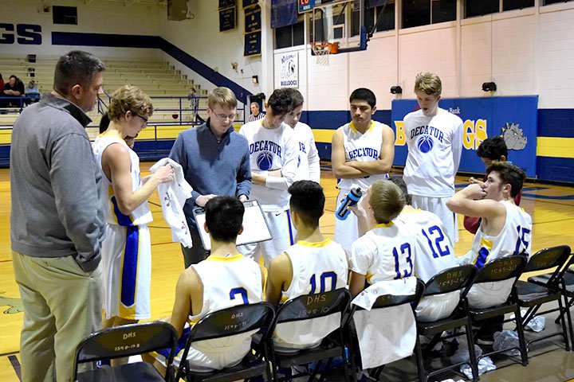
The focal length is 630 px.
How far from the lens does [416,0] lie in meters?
15.0

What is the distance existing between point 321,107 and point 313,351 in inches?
619

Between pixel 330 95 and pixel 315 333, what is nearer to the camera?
pixel 315 333

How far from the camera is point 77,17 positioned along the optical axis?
24.4 meters

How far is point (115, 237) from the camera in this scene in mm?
3324

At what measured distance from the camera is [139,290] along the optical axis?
3.34 meters

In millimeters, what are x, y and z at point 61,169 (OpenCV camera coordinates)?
(-909, -85, 2525)

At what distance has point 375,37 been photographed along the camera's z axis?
53.6 feet

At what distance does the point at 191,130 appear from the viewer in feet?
13.6

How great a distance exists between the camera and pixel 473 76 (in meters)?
13.8

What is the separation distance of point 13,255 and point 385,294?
70.1 inches

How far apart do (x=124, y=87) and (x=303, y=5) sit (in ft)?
40.7

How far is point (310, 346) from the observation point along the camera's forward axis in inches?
123

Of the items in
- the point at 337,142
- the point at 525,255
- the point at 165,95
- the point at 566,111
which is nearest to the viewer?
the point at 525,255

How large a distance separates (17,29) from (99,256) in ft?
77.1

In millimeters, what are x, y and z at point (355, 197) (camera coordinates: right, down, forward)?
(411, 41, 3775)

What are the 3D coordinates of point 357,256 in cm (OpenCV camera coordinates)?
(37, 34, 328)

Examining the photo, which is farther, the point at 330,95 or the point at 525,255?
the point at 330,95

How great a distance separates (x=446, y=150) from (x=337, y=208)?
1.52 metres

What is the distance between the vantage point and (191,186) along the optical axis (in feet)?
13.5

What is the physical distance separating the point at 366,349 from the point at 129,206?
55.9 inches

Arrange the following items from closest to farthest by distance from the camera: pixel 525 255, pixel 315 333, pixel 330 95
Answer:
pixel 315 333 < pixel 525 255 < pixel 330 95

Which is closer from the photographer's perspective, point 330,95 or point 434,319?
point 434,319
